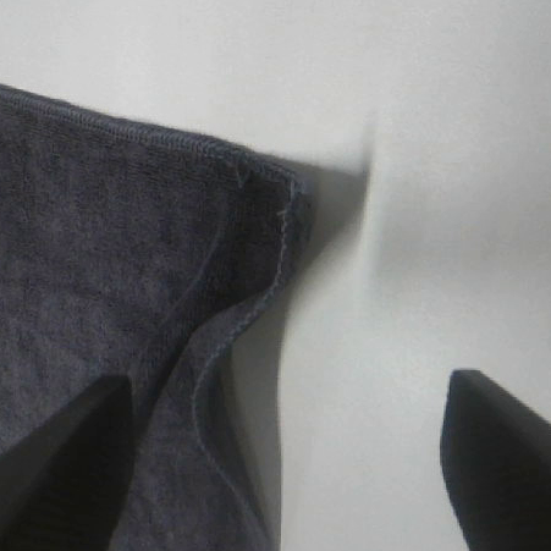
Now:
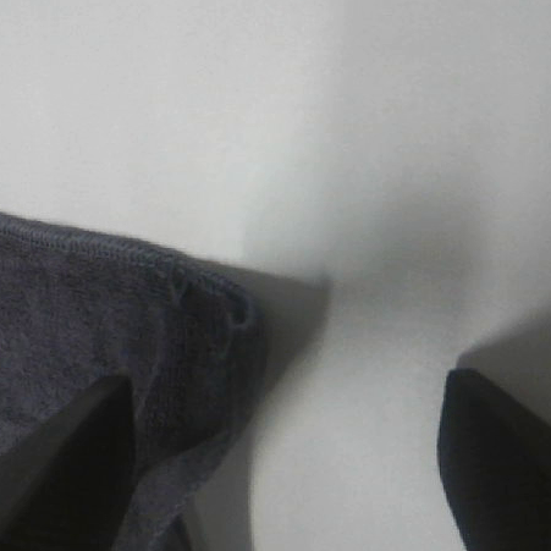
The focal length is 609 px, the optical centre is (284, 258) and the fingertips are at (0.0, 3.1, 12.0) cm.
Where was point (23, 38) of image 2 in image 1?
out of view
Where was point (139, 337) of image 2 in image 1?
[202, 219]
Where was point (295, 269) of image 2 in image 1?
[342, 162]
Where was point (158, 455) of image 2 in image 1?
[209, 313]
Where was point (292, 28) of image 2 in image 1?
out of view
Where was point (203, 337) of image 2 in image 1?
[258, 219]
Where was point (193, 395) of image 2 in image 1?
[243, 267]
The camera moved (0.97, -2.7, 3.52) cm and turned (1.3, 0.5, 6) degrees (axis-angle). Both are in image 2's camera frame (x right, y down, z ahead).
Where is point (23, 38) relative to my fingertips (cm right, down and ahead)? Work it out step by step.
In image 1: out of view, so can't triangulate
Depth ≈ 15.8 cm
Right of the camera = (x − centre x) × depth ÷ focal length = (23 − 284) × 15.8 ÷ 609 = -6.8 cm
Down from the camera = (y − centre y) × depth ÷ focal length = (38 − 258) × 15.8 ÷ 609 = -5.7 cm
From the fingertips = (right, down, depth) − fingertips = (-6.8, -5.7, 15.8) − (0.0, 3.1, 12.0) = (-6.8, -8.8, 3.8) cm
If I closed now, would that point be between the fingertips? no
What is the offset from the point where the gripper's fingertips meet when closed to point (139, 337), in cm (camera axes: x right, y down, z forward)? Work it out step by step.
In image 1: (202, 219)
Lens distortion: small
Without the rotation = (202, 219) rotated by (-1.3, -0.5, -6) degrees = (194, 242)
Parallax in y = 242 − 337 = -95 px
Pixels from centre = 242 − 258 = -16 px
Depth = (focal length × move down − pixels from centre × move ahead) ÷ parallax = (609 × (-2.7) − (-16) × 3.52) ÷ (-95) = (-1644.3 − (-56.32)) ÷ (-95) = -1587.98 ÷ (-95) = 16.7 cm
Right of the camera = (x − centre x) × depth ÷ focal length = (139 − 284) × 16.7 ÷ 609 = -4.0 cm
Down from the camera = (y − centre y) × depth ÷ focal length = (337 − 258) × 16.7 ÷ 609 = 2.2 cm
From the fingertips = (right, down, depth) − fingertips = (-4.0, 2.2, 16.7) − (0.0, 3.1, 12.0) = (-4.0, -0.9, 4.7) cm
If I closed now, would that point be between the fingertips? no
